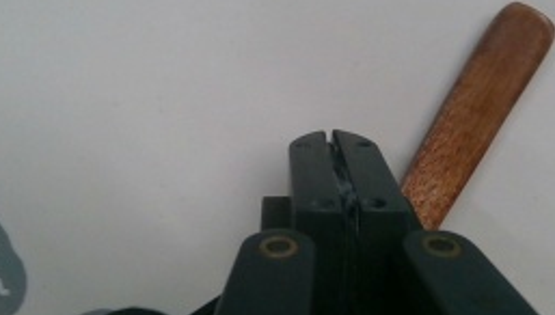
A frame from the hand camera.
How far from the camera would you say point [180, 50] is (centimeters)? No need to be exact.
13 centimeters
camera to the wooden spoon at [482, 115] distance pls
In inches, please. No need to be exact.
5 inches
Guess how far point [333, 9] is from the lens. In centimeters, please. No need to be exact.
14 centimeters
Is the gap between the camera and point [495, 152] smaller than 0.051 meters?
no
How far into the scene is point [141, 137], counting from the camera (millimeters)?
125 millimeters
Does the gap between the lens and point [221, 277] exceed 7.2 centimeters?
yes
